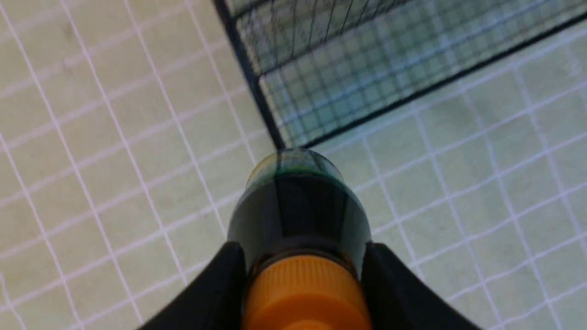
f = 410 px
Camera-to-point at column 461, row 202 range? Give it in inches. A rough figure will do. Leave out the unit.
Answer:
14
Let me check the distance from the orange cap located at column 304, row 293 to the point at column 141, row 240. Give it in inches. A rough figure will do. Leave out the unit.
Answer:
12
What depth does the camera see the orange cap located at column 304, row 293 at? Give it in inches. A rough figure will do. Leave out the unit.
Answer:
3
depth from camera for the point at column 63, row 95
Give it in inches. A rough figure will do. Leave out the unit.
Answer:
14
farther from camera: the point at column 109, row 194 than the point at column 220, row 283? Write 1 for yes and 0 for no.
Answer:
1
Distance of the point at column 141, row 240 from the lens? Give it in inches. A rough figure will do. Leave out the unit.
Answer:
14
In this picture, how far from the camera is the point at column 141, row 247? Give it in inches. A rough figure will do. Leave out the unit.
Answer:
14
